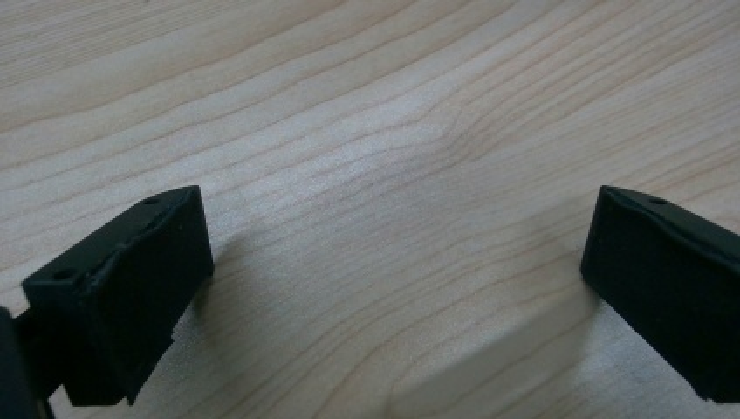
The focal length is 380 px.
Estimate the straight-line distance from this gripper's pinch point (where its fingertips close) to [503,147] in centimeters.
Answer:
3.6

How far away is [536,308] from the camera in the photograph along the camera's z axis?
0.311 ft

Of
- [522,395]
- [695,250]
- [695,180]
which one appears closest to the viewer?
[695,250]

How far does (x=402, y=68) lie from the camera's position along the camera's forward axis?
12.2 cm

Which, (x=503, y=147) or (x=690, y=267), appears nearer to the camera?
(x=690, y=267)

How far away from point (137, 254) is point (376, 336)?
0.055 metres

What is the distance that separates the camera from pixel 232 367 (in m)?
0.089

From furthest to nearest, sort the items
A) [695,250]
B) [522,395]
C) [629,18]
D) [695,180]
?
[629,18] > [695,180] > [522,395] > [695,250]

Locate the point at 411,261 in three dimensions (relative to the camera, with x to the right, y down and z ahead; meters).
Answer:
(0.011, 0.013, 0.099)

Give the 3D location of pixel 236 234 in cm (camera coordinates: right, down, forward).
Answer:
(-3.6, 0.7, 10.1)

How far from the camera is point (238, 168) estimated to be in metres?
0.108

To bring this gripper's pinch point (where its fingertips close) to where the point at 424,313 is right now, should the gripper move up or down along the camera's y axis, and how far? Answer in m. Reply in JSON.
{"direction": "down", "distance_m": 0.024}

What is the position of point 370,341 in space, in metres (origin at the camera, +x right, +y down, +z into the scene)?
(0.000, 0.032, 0.092)

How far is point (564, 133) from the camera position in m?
0.114

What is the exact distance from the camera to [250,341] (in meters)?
0.091

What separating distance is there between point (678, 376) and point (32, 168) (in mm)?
177

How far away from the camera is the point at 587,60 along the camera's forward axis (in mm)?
125

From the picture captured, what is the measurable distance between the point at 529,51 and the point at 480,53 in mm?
17

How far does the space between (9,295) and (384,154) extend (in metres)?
0.102

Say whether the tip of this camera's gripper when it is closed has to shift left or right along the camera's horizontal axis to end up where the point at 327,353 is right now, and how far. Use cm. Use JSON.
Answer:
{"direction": "left", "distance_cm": 2.0}

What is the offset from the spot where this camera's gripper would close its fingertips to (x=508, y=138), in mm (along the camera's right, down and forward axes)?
(32, -23, 2)

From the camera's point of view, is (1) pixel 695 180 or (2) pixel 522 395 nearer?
(2) pixel 522 395

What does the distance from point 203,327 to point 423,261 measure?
0.057 metres

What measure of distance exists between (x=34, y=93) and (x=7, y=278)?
0.191 feet

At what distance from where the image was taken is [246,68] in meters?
0.121

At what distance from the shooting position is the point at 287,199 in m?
0.105
